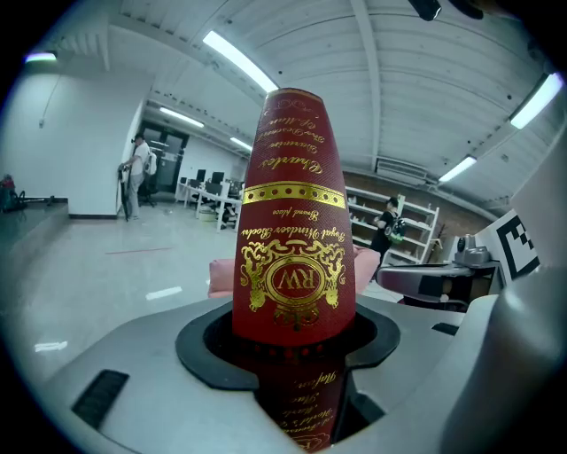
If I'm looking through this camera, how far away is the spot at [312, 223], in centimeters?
7cm
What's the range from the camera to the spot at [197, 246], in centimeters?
182cm
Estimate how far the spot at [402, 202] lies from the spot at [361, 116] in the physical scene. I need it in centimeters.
218cm
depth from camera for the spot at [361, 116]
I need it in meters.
1.78m
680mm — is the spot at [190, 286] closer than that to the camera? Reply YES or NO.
NO
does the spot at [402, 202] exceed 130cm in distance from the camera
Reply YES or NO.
YES
